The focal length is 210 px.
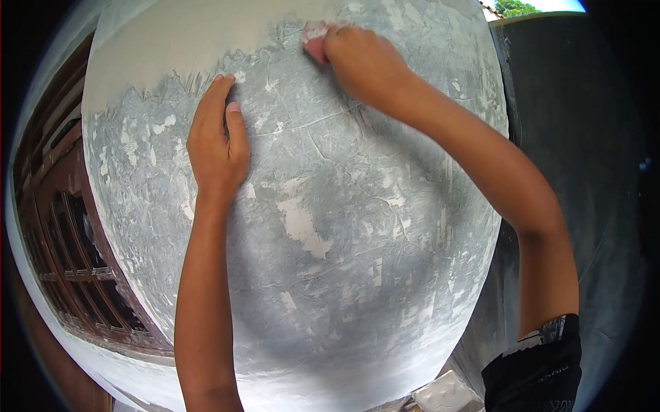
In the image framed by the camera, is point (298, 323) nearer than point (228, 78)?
No

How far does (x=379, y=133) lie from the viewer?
29.0 cm

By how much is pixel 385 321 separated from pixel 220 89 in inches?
20.82

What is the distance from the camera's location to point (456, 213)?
37.1cm

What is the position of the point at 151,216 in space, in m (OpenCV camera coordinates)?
(-0.287, 0.008, 0.250)

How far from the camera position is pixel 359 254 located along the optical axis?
0.350 metres

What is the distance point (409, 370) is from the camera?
58.1 cm

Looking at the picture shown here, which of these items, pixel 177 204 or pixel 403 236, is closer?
pixel 177 204

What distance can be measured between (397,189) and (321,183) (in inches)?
4.85

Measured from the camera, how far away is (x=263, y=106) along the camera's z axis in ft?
0.801

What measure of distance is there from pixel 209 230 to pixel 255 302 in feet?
0.635

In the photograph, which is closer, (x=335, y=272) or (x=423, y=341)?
(x=335, y=272)

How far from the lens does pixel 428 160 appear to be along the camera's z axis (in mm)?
321

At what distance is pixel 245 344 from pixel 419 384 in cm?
91.7

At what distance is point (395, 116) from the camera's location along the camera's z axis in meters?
0.182

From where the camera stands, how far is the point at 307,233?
317mm

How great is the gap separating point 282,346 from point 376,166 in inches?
16.54

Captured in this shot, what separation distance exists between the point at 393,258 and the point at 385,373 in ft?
1.672

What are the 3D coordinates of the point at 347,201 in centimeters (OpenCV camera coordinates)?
(2.7, -1.4, 31.5)

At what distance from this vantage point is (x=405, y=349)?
50.3 cm

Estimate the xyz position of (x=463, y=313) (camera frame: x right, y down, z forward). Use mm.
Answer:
(434, 331, 522)

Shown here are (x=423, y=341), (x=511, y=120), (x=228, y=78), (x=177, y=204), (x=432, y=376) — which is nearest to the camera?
(x=228, y=78)

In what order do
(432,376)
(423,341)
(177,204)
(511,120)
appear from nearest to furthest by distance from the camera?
(177,204)
(511,120)
(423,341)
(432,376)
